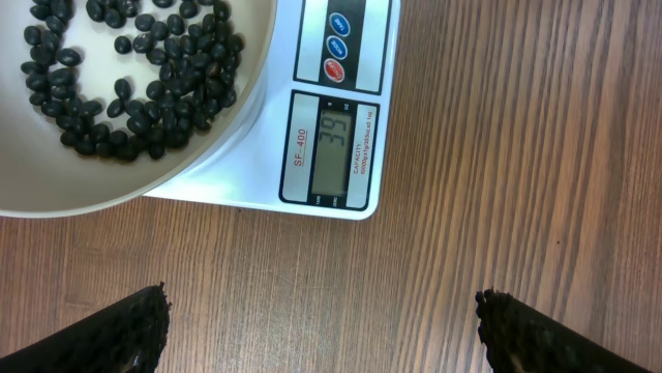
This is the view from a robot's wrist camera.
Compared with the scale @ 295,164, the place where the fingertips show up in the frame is lower.
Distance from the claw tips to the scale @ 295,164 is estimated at 118 millimetres.
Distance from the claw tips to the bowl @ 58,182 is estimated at 140 millimetres.
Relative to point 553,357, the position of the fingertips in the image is higher.
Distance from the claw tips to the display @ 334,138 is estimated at 127 millimetres.
